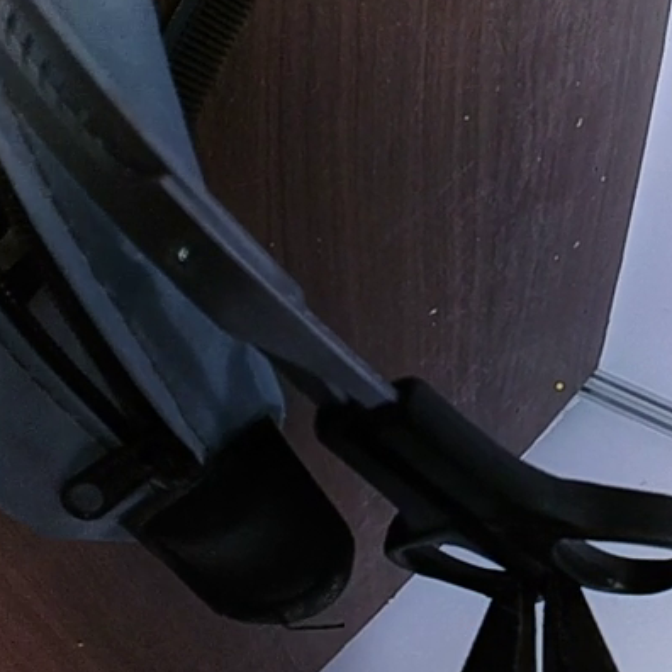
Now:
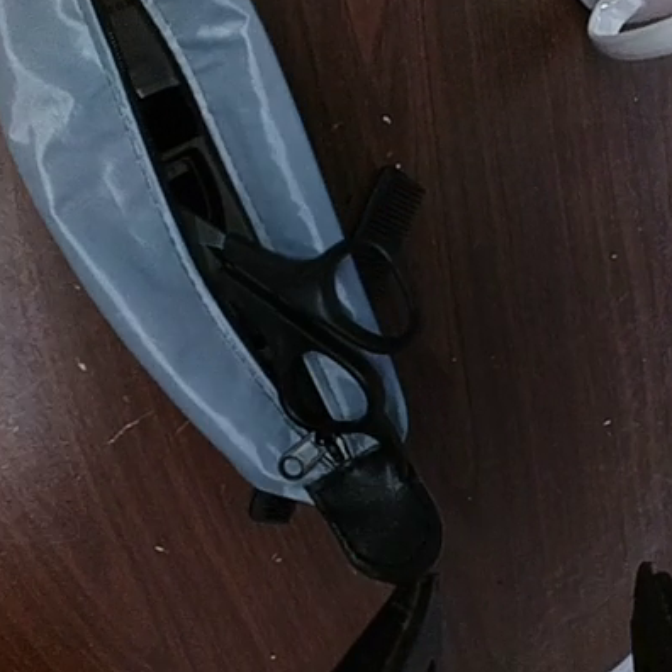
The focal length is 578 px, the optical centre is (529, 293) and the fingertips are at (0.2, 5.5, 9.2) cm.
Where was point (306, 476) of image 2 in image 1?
[111, 511]
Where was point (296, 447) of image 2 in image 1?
[96, 465]
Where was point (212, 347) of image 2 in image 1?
out of view
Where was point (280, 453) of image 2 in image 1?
[65, 473]
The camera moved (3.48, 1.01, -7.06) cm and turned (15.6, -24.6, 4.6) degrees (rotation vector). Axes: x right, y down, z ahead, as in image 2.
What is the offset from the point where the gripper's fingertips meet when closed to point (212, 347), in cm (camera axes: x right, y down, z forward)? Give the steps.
Same point in image 1: out of view, so can't triangulate
Depth by eye ≈ 13.7 cm
Right of the camera ≈ -8.4 cm
Down from the camera ≈ 1.4 cm
Offset = (right, down, depth) - fingertips = (-8.4, 1.4, 13.7) - (0.2, 5.5, 9.2) = (-8.6, -4.1, 4.5) cm
Between the fingers? no
